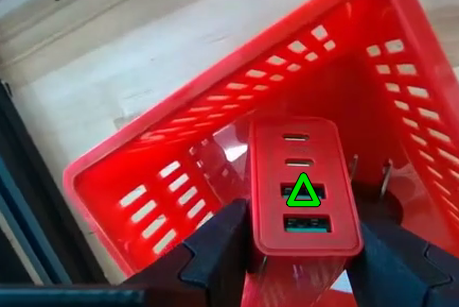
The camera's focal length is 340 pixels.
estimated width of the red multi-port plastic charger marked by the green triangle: 27 mm
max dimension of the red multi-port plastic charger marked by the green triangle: 59 mm
